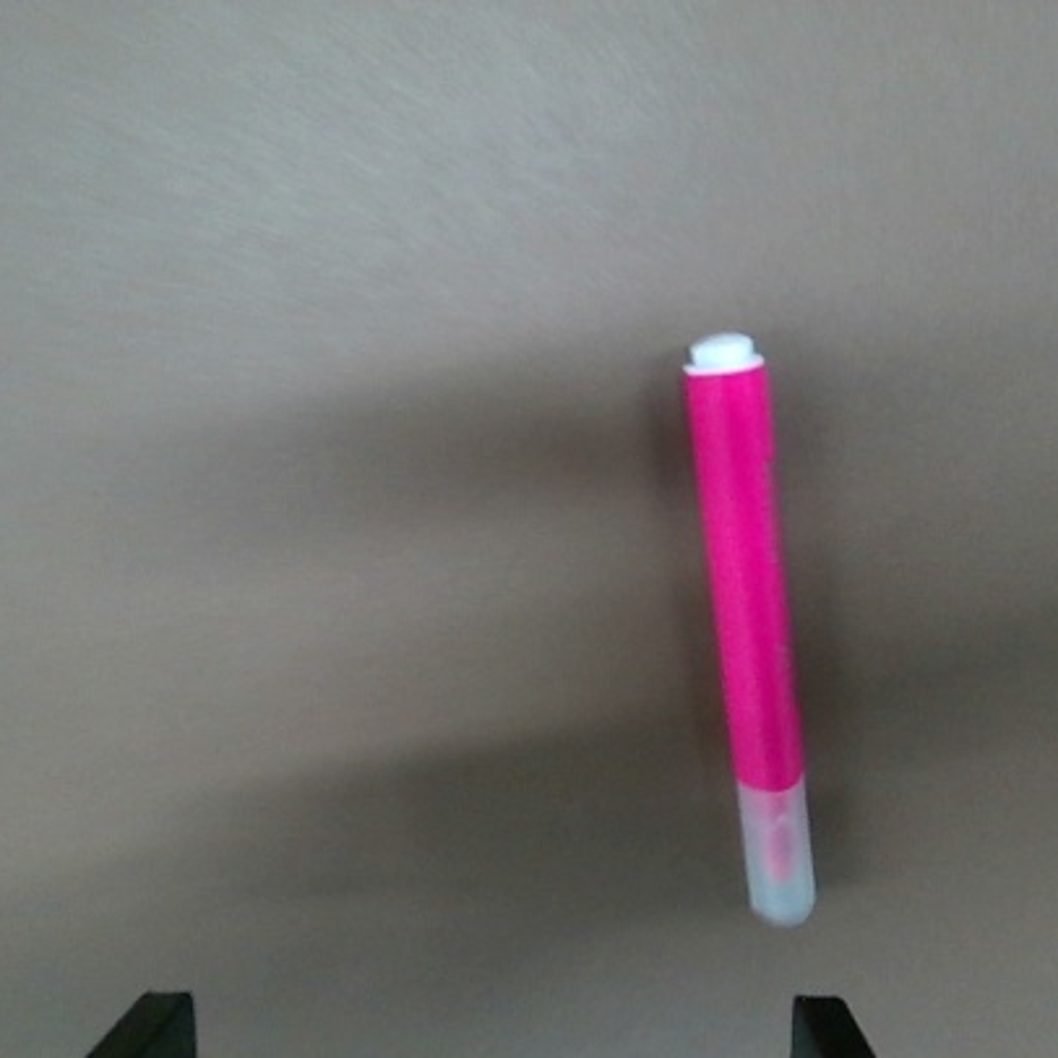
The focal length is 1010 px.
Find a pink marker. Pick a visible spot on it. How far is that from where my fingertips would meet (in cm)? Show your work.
Where the fingertips would meet: pixel (497, 1018), depth ≈ 16.4 cm
Pink marker: pixel (728, 405), depth ≈ 19.9 cm
Forward = object depth - fingertip depth = 19.9 - 16.4 = 3.5 cm
Right of the fingertips ≈ 4.3 cm
Down from the fingertips ≈ -10.8 cm
Distance = sqrt(forward^2 + right^2 + down^2) = sqrt(3.5^2 + 4.3^2 + (-10.8)^2) = 12.1 cm
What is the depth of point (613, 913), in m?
0.250
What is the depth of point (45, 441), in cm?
20.7
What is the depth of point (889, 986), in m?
0.260
